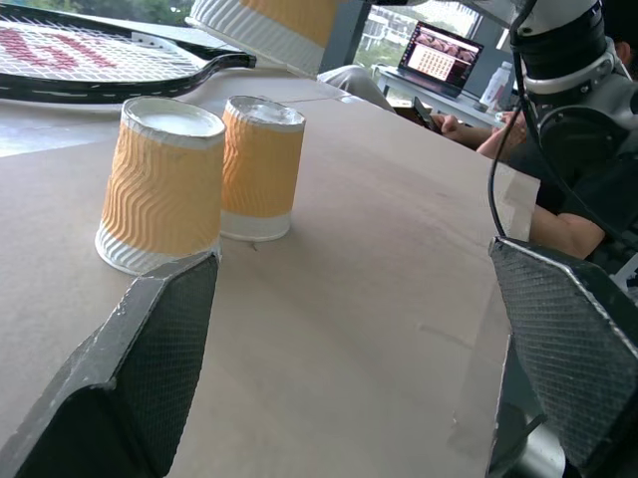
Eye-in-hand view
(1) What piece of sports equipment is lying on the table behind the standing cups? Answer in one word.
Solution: Racket
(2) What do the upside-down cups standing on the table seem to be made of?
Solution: They seem to be made of paper.
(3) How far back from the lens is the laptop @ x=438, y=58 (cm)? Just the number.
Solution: 156.1
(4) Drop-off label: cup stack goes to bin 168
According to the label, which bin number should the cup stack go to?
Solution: The cup stack should go to bin 168.
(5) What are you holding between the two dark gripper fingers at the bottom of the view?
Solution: Nothing, the gripper is empty.
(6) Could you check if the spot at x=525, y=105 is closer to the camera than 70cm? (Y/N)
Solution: Y.
